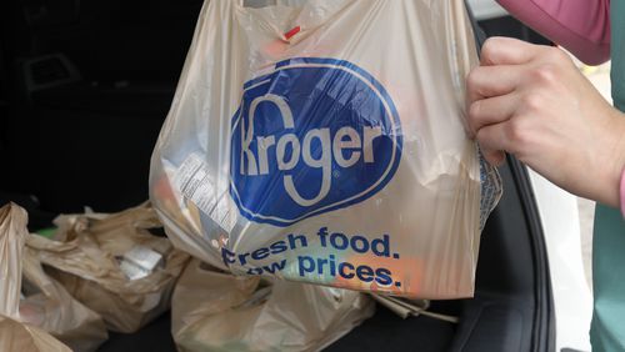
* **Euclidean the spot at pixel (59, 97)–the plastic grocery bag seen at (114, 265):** 0.73 m
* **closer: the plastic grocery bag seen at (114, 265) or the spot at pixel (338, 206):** the spot at pixel (338, 206)
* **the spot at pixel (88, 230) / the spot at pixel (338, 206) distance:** 0.71 m
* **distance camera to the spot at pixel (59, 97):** 2.34 m
